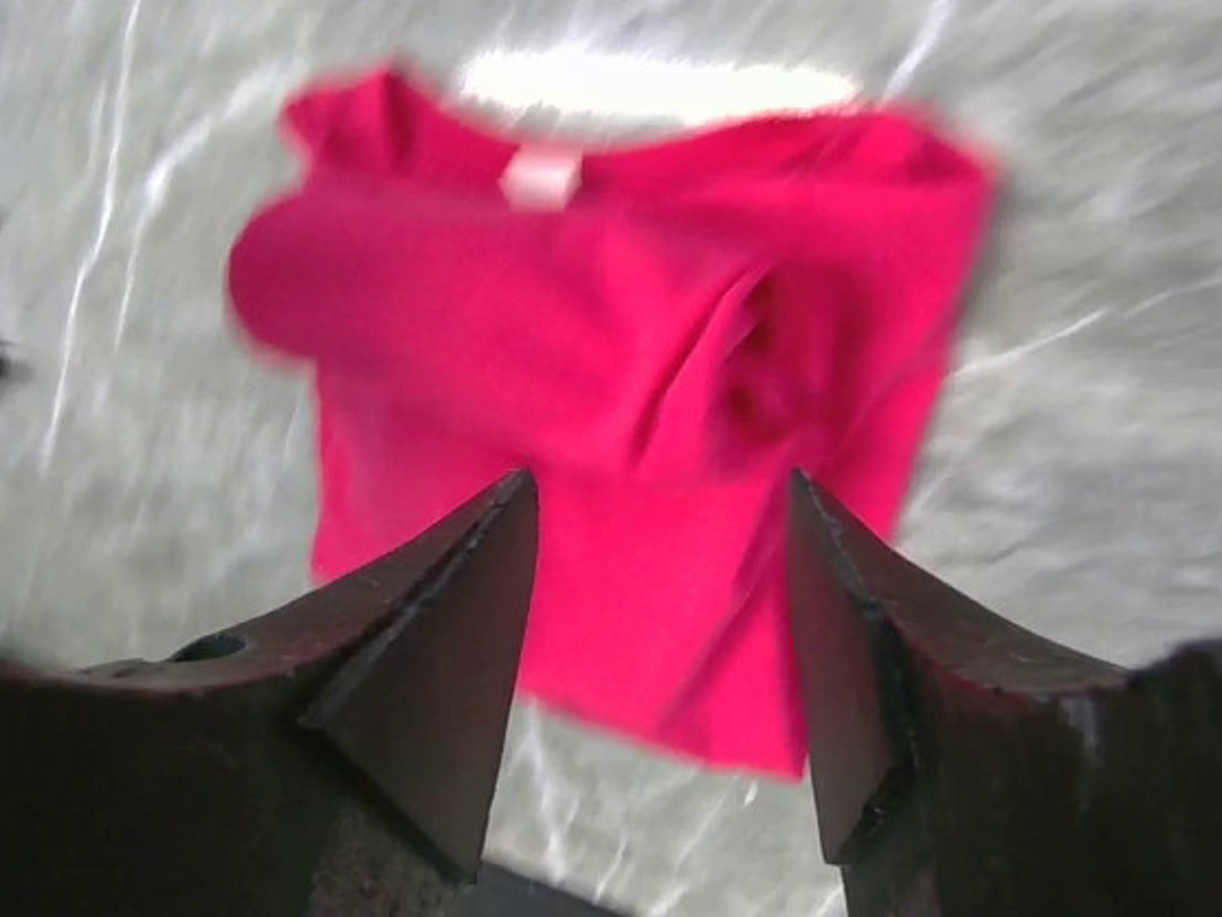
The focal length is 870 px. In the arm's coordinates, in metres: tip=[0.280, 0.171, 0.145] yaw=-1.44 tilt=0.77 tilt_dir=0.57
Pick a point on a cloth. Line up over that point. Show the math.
Cloth: at (726, 317)
Where the gripper would land: (793, 396)
Gap right in the picture ≈ -0.011 m
Gap up in the picture ≈ 0.023 m
Picture right, in the arm's axes = (cos(yaw), sin(yaw)) = (cos(-1.44), sin(-1.44)) = (0.130, -0.991)
Picture up, in the arm's axes = (-sin(yaw), cos(yaw)) = (0.991, 0.130)
Move = gap right * picture right + gap up * picture up = -0.011 * (0.130, -0.991) + 0.023 * (0.991, 0.130) = (0.021, 0.014) m
New position = tip + move = (0.280, 0.171) + (0.021, 0.014) = (0.301, 0.185) m
Distance to move = sqrt(0.021^2 + 0.014^2) = 0.025 m
Lined up before moving (within 0.02 m)? 0.025 >= 0.02, so no
